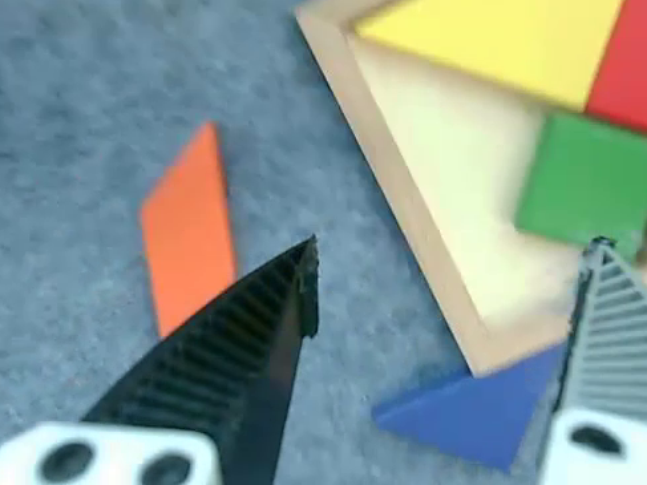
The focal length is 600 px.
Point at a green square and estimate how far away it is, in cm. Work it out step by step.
Position in the image: (595, 176)
Edges: (575, 242), (611, 127)
Size in pixels = sqrt((611 - 575)**2 + (242 - 127)**2) = 121 px
Actual size ~ 3.6 cm
Depth = focal length * actual size / size in pixels = 600 * 3.6 / 121 = 17.9 cm
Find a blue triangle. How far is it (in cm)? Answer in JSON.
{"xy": [470, 417], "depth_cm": 19.1}
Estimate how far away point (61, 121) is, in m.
0.19
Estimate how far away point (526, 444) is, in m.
0.20
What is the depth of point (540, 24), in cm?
17.2
